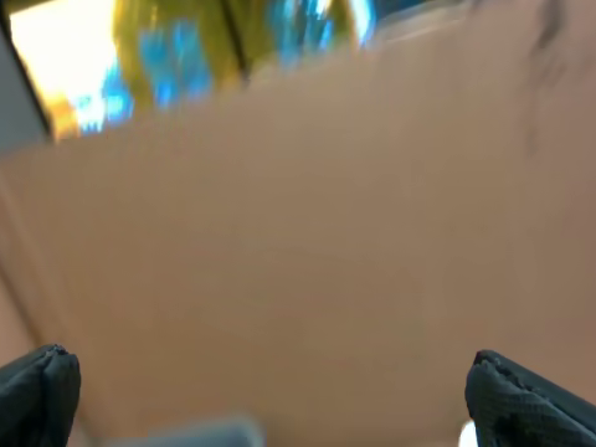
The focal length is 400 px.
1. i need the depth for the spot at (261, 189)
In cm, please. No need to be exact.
It's roughly 66cm from the lens.
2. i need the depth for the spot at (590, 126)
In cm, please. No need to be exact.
It's roughly 63cm from the lens.
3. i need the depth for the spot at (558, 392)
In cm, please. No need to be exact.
It's roughly 7cm from the lens.
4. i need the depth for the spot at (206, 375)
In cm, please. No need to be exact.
It's roughly 76cm from the lens.
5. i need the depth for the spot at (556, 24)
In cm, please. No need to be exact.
It's roughly 59cm from the lens.
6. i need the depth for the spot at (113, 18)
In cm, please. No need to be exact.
It's roughly 242cm from the lens.
